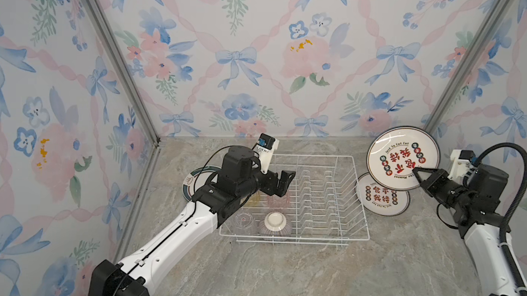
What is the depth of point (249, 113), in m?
1.16
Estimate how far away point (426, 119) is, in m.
1.20
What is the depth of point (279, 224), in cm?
88.5
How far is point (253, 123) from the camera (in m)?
1.21
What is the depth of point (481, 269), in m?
0.50
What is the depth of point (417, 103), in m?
1.13
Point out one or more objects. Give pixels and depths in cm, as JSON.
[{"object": "clear glass cup", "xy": [243, 220], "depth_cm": 86.1}, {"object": "striped ceramic bowl", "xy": [275, 221], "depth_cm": 89.3}, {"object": "white wire dish rack", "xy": [321, 202], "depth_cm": 102.5}]
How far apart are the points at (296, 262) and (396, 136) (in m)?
0.50
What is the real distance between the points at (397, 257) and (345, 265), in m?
0.17
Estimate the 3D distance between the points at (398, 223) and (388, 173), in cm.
23.8
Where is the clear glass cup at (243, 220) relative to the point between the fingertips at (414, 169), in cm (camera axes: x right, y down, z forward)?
-49.6, 15.7, 5.5
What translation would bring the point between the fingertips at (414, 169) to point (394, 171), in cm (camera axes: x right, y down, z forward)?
-4.5, 0.7, 2.9
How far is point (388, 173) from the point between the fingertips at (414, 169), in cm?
7.1
